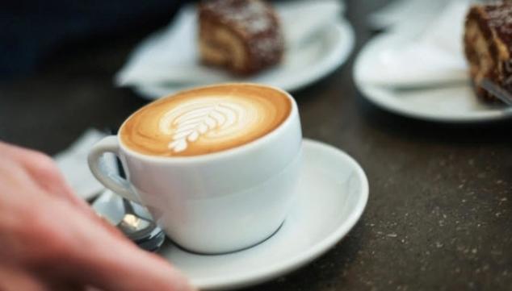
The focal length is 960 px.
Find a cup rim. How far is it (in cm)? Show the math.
Pixel: (223, 151)
Edge pixels: (124, 151), (297, 111)
Size in the image = √((297 − 124)² + (151 − 111)²) = 178 px
Physical size ≈ 8.5 cm
Distance from the camera = focal length × physical size / size in the image = 960 × 8.5 / 178 = 45.8 cm
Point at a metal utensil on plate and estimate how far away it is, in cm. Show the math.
Pixel: (139, 225)
Edge pixels: (116, 159), (153, 251)
Size in the image = √((153 − 116)² + (251 − 159)²) = 99 px
Physical size ≈ 5.4 cm
Distance from the camera = focal length × physical size / size in the image = 960 × 5.4 / 99 = 52.4 cm
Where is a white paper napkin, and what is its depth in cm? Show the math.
Pixel: (80, 164)
Edge pixels: (81, 197), (86, 130)
Size in the image = √((86 − 81)² + (197 − 130)²) = 67 px
Physical size ≈ 4.5 cm
Distance from the camera = focal length × physical size / size in the image = 960 × 4.5 / 67 = 64.5 cm
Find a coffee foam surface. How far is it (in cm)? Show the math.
Pixel: (206, 121)
Edge pixels: (122, 135), (290, 103)
Size in the image = √((290 − 122)² + (135 − 103)²) = 171 px
Physical size ≈ 8.9 cm
Distance from the camera = focal length × physical size / size in the image = 960 × 8.9 / 171 = 50.0 cm
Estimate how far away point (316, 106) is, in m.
0.692
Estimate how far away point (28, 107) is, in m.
0.843
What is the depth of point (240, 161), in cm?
46.0
